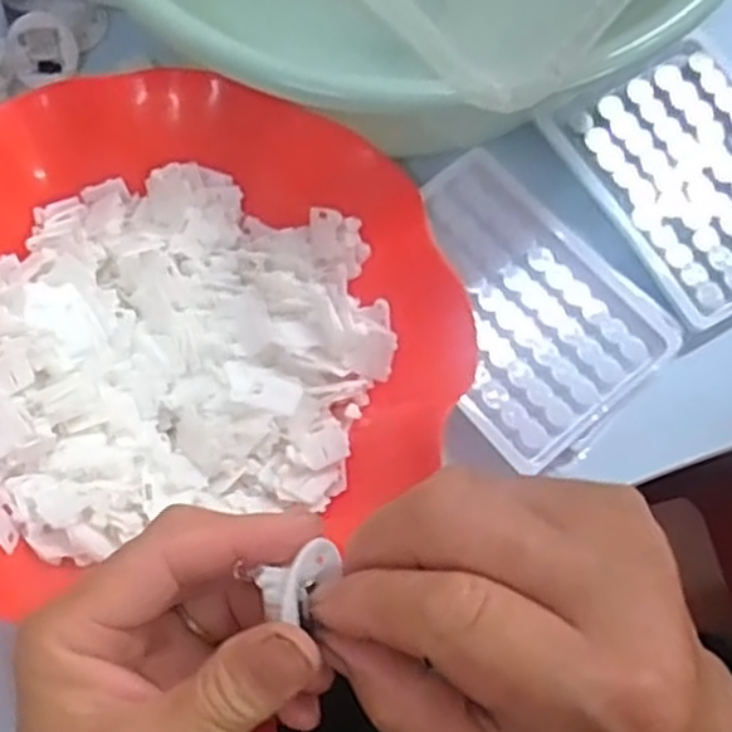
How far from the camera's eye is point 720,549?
1.055 metres

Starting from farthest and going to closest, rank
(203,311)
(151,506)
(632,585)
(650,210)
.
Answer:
(650,210)
(203,311)
(151,506)
(632,585)

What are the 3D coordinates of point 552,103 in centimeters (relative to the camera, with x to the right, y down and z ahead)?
(8.2, -11.6, 45.0)

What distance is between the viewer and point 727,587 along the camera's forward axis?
1.055 meters

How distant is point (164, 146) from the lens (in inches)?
14.88

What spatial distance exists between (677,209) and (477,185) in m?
0.091

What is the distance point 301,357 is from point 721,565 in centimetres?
85.3

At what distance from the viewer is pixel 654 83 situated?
46.2 cm

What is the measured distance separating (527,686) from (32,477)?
0.709ft

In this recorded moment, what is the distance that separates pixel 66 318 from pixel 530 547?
227 millimetres

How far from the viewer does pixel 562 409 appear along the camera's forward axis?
1.284 ft

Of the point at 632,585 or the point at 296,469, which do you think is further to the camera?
the point at 296,469

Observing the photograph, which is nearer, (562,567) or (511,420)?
(562,567)

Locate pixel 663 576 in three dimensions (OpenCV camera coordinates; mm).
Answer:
(62, 46, 189)

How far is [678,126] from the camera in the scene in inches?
17.78

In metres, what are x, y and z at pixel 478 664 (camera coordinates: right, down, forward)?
(0.023, 0.062, 0.175)

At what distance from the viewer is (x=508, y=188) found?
429 millimetres

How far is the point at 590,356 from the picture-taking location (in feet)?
1.322

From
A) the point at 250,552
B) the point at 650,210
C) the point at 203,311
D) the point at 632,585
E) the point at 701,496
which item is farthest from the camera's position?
the point at 701,496

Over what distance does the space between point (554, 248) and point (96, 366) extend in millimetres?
211

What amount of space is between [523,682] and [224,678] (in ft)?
0.230

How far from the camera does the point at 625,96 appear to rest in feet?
1.515

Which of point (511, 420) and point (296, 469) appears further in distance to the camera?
point (511, 420)
